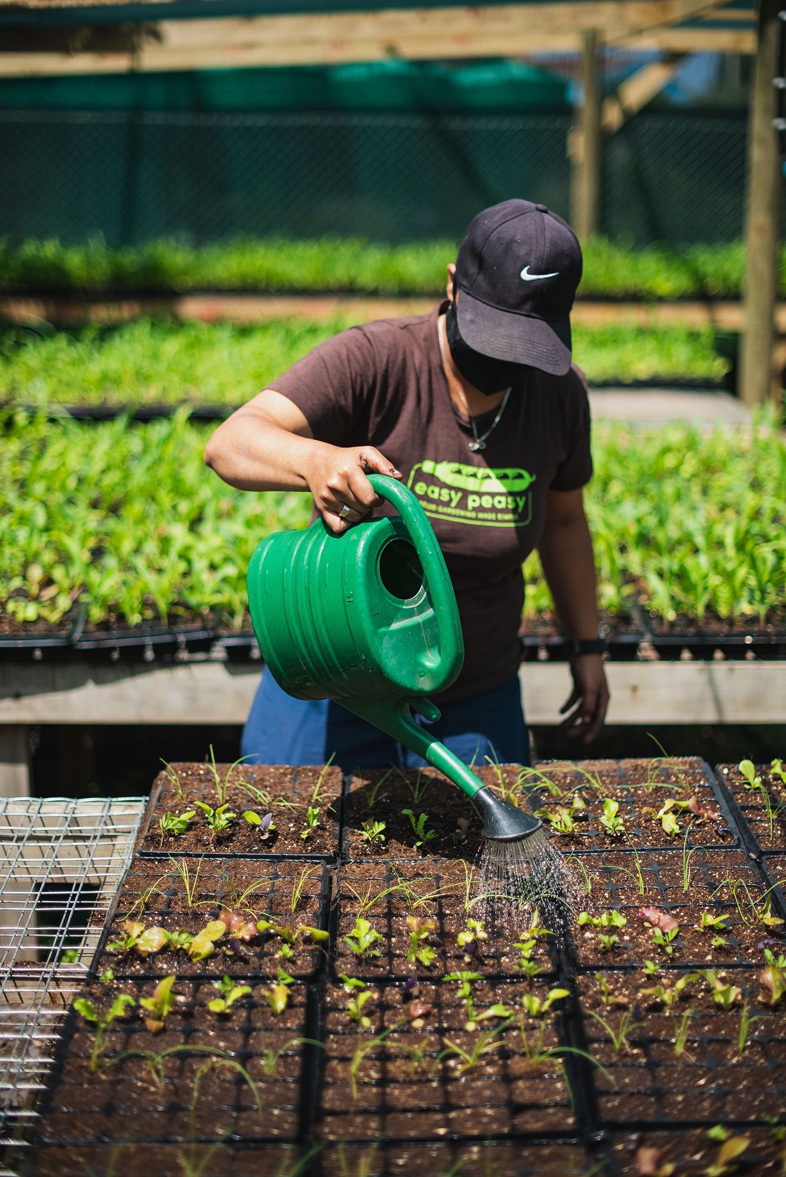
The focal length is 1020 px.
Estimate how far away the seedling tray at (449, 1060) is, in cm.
134.7
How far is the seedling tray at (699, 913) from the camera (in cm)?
167.1
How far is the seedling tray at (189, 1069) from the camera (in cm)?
132.3
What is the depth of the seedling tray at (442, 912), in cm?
161.8
